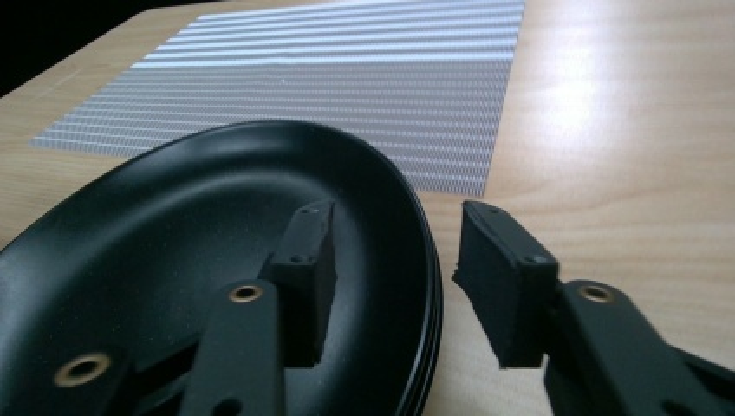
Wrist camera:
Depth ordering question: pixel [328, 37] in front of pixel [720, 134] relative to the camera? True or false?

False.

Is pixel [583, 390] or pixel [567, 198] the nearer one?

Pixel [583, 390].

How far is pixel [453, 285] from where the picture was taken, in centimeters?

17.7 cm.

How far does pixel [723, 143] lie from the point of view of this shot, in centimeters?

19.9 cm.

